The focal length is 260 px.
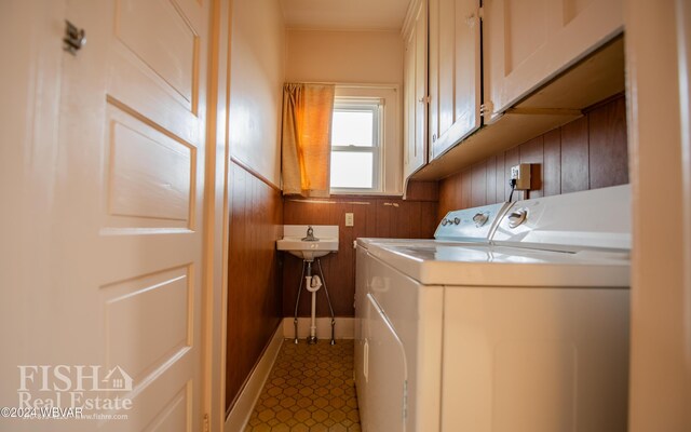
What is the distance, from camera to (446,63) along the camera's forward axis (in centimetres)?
130

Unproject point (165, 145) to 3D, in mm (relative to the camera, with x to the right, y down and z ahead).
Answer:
(-489, -192, 701)

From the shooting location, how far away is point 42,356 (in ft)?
1.32

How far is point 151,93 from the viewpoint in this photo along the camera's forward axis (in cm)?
64

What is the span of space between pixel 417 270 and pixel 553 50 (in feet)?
2.23

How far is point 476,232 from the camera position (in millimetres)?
1254

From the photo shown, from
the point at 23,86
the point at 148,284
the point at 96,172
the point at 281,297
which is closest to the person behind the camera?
the point at 23,86

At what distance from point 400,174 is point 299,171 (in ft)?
2.91

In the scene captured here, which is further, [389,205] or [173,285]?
[389,205]

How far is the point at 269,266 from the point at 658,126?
1.83 metres

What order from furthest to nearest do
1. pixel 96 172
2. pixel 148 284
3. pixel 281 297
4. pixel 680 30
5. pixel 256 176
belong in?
pixel 281 297
pixel 256 176
pixel 148 284
pixel 96 172
pixel 680 30

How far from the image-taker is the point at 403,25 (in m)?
2.22

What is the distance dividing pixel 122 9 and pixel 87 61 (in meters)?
0.18

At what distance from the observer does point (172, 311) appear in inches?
29.0

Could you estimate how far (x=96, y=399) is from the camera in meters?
0.50

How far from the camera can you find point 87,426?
1.60ft

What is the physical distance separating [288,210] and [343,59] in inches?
56.6

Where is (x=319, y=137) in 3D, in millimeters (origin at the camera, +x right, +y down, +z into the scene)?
(-230, -682, 2244)

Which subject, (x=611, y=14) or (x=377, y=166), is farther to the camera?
(x=377, y=166)

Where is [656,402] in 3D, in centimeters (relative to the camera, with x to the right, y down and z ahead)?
(35, 21, 29)

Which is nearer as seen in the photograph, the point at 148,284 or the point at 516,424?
the point at 516,424

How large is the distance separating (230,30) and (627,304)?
1450mm

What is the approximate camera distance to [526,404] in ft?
1.42
